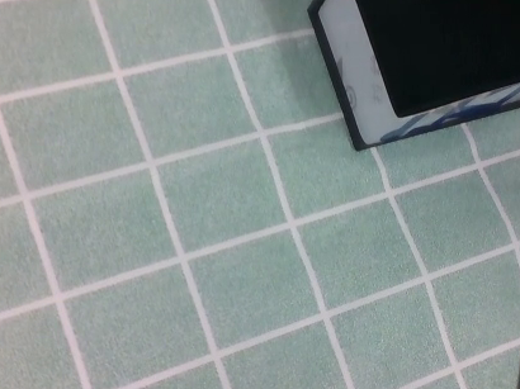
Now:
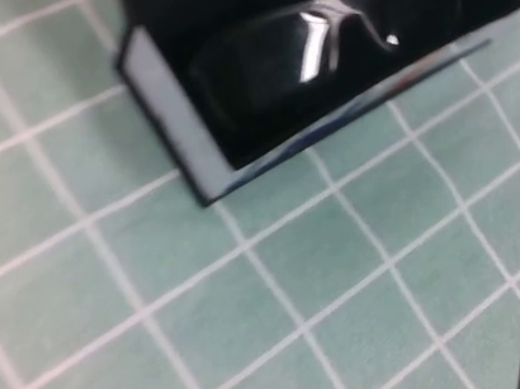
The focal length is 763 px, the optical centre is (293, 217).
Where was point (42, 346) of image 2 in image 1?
[204, 226]
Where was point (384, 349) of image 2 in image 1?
[494, 318]
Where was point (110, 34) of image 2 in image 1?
out of view
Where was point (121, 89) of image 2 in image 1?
[312, 32]
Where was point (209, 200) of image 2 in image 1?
[366, 145]
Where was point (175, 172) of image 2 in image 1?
[342, 114]
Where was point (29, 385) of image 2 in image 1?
[189, 253]
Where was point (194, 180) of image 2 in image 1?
[356, 125]
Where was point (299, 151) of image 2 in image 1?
[455, 124]
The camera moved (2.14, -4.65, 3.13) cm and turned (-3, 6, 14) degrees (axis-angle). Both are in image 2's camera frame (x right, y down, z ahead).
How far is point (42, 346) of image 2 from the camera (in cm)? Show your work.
Same point in image 1: (204, 226)
Lens distortion: small
Without the rotation = (204, 226) rotated by (3, -6, -14) degrees = (123, 218)
Shift in y = 218 - 346 = -128 px
Pixels from centre = 218 - 217 = 1 px
Depth = (focal length · move down - pixels from centre · move ahead) / shift = (763 · (-4.65) - 1 · 3.13) / (-128) = (-3547.95 - 3.13) / (-128) = -3551.08 / (-128) = 27.7 cm
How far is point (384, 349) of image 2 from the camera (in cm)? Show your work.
Same point in image 1: (494, 318)
Lens distortion: small
Without the rotation = (494, 318) rotated by (3, -6, -14) degrees = (424, 236)
Shift in y = 236 - 349 = -113 px
Pixels from centre = 236 - 217 = 19 px
Depth = (focal length · move down - pixels from centre · move ahead) / shift = (763 · (-4.65) - 19 · 3.13) / (-113) = (-3547.95 - 59.47) / (-113) = -3607.42 / (-113) = 31.9 cm
